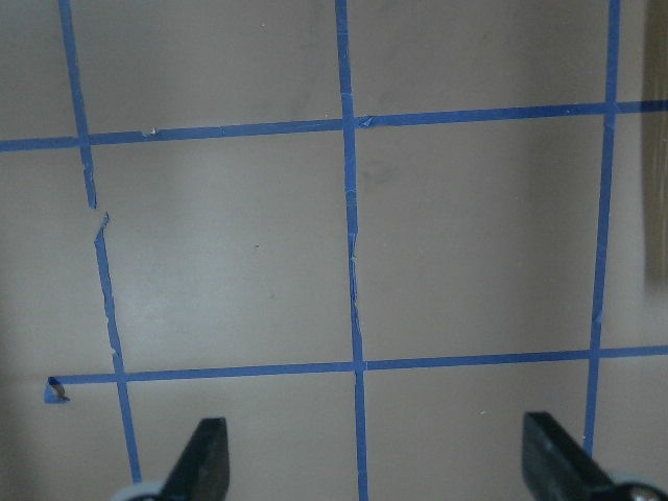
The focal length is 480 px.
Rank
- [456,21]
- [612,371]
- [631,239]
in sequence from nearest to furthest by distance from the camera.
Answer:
[456,21]
[631,239]
[612,371]

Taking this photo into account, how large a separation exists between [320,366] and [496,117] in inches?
11.60

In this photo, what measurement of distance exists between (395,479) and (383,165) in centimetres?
33.9

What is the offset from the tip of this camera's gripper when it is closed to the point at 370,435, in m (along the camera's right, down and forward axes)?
(0.025, 0.138, 0.355)

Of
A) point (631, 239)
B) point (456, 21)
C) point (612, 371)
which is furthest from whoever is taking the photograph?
point (612, 371)

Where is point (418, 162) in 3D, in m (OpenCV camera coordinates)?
(0.076, -0.083, 0.449)

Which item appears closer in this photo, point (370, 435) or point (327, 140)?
point (327, 140)

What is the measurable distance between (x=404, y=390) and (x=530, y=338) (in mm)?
139

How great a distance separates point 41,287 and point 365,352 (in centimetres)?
32.8

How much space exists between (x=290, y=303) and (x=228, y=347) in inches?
3.13

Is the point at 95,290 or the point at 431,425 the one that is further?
the point at 431,425

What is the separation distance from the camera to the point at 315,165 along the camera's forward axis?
0.450 meters

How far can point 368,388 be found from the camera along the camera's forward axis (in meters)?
0.503

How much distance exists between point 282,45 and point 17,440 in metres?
0.490

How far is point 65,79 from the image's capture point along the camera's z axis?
1.420ft

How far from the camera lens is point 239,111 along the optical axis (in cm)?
43.9

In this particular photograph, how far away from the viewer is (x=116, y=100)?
0.437 meters

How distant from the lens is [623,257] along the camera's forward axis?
470 millimetres

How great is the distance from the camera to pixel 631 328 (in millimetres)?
487

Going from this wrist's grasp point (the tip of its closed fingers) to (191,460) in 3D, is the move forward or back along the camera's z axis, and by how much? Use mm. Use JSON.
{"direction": "back", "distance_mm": 41}

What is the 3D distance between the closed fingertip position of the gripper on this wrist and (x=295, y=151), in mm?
327

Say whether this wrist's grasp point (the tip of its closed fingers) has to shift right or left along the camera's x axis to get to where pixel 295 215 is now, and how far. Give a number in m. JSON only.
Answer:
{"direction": "left", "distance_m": 0.050}

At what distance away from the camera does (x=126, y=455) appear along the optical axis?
519 mm

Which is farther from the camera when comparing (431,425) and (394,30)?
(431,425)

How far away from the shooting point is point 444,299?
18.91 inches

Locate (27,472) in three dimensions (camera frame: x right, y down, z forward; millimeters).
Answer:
(-334, 239, 522)

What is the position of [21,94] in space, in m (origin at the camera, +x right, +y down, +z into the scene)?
(-0.284, -0.143, 0.436)
